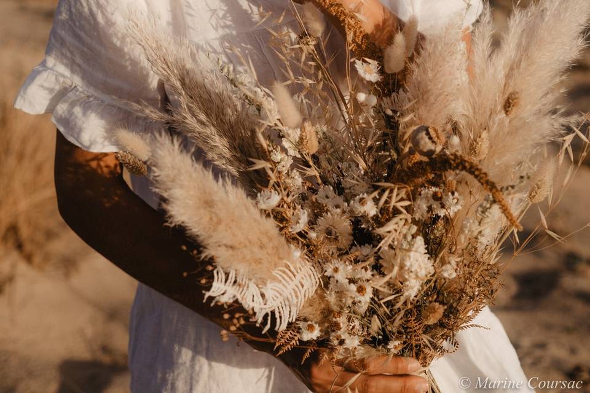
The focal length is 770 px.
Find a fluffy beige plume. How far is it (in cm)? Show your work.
Location: (232, 237)
Edge pixels: (152, 145), (296, 314)
Apparent size = √((296 - 152)² + (314 - 145)²) = 222 px
Real size ≈ 20.0 cm
Distance from the camera = focal length · real size / apparent size = 770 · 20.0 / 222 = 69.4 cm
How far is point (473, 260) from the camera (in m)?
0.765
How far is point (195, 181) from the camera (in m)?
0.664
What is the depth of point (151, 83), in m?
0.873
